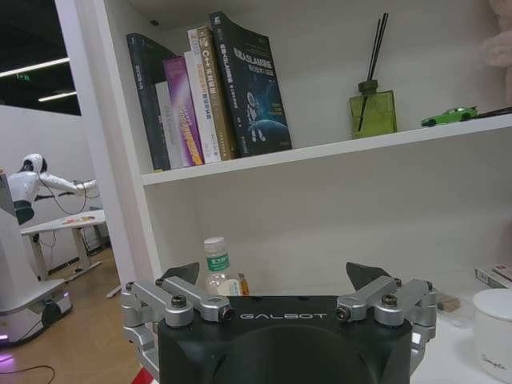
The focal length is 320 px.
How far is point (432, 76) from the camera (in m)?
0.683
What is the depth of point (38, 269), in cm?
337.7
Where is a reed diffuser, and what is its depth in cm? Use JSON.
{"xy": [372, 108], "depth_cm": 67.7}
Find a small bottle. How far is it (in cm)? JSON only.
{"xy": [225, 283], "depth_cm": 58.4}
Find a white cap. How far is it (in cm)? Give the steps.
Position in the image: (214, 244)
Edge pixels: (204, 244), (226, 244)
Span in pixels = 226 - 204 = 22 px
Actual span: about 4.0 cm
Depth = focal length * actual span / span in pixels = 320 * 4.0 / 22 = 58.2 cm
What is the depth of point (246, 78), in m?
0.601
